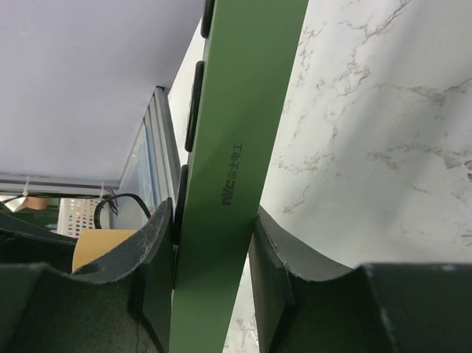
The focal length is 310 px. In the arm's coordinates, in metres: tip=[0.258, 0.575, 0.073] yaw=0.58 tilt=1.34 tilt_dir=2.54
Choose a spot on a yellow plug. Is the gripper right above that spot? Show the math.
Yellow plug: at (99, 247)
Going straight down, the gripper lands at: (312, 214)
Gap right in the picture ≈ -0.028 m
Gap up in the picture ≈ -0.019 m
Picture right, in the arm's axes = (cos(yaw), sin(yaw)) = (cos(0.58), sin(0.58)) = (0.836, 0.548)
Picture up, in the arm's axes = (-sin(yaw), cos(yaw)) = (-0.548, 0.836)
Move = gap right * picture right + gap up * picture up = -0.028 * (0.836, 0.548) + (-0.019) * (-0.548, 0.836) = (-0.013, -0.031) m
New position = tip + move = (0.258, 0.575) + (-0.013, -0.031) = (0.245, 0.544) m
Length of the move = sqrt((-0.013)^2 + (-0.031)^2) = 0.034 m
Lined up (within 0.02 m)? 0.034 >= 0.02, so no
